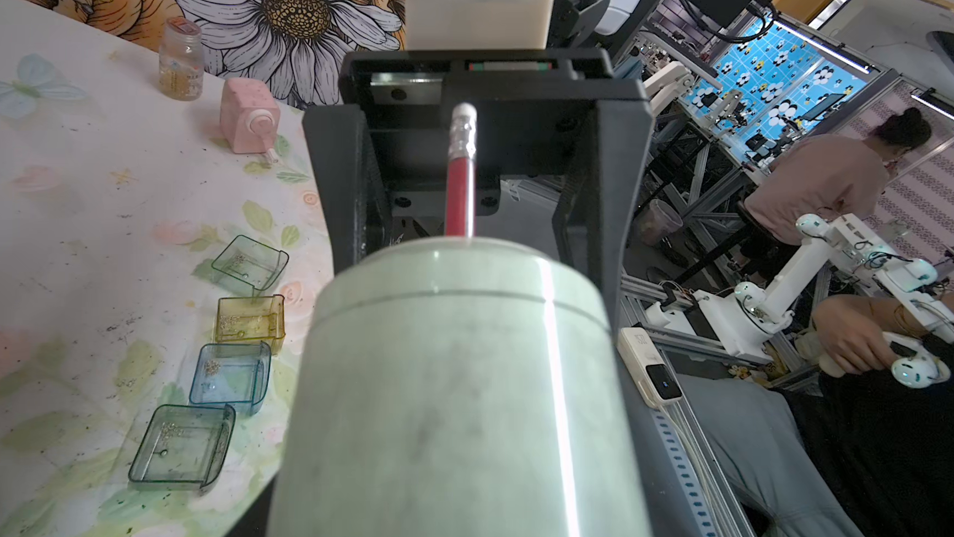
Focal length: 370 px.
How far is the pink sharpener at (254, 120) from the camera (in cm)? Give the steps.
Actual size ≈ 8.3 cm
Opposite edges: (220, 119), (278, 121)
Size in the image = √((278 − 220)² + (121 − 119)²) = 58 px
Depth = focal length × actual size / size in the image = 370 × 8.3 / 58 = 52.9 cm
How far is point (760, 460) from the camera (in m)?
0.721
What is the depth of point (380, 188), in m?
0.153
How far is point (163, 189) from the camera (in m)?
0.440
